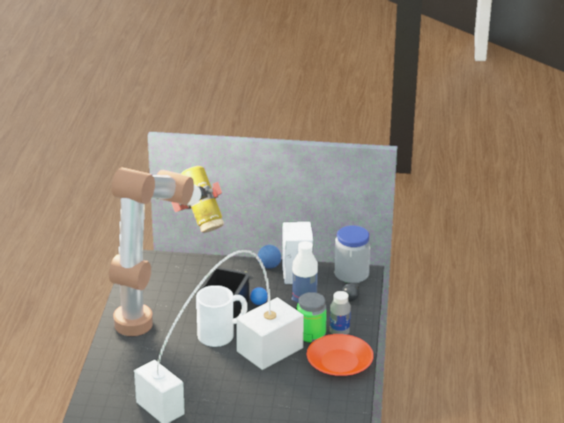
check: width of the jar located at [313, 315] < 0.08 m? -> Yes
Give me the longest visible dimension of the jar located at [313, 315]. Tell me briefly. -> Best guess, 0.11 m.
